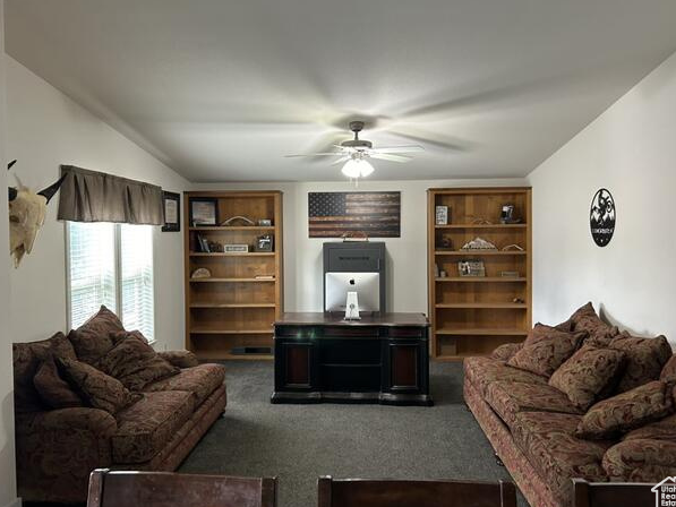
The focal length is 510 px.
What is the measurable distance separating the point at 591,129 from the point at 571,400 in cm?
250

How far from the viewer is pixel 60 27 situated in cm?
285

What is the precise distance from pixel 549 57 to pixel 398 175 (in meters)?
3.17

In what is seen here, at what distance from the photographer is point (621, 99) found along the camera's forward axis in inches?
153

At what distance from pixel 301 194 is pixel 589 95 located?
363 centimetres

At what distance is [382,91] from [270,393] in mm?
3036

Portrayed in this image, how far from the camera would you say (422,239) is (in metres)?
6.52

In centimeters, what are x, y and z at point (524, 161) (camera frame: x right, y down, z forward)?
(208, -103, 571)

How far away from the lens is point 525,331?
20.8 ft

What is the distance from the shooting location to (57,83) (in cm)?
357

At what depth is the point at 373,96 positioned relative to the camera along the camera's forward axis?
150 inches

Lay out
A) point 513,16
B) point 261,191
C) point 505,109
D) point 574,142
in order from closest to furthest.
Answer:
point 513,16
point 505,109
point 574,142
point 261,191

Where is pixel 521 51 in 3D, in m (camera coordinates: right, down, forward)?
(1.12, -1.24, 3.14)

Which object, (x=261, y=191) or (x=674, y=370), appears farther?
(x=261, y=191)

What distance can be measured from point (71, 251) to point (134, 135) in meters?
1.36

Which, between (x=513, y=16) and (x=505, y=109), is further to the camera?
(x=505, y=109)

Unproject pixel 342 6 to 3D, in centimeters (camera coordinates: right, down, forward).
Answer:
(2, -129, 266)

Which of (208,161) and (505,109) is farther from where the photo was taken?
(208,161)

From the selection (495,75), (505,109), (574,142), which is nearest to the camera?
(495,75)

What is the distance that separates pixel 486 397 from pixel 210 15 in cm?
310

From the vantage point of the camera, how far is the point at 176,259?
6076 mm

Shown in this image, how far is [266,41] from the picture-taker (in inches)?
119

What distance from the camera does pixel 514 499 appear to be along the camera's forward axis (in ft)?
3.76
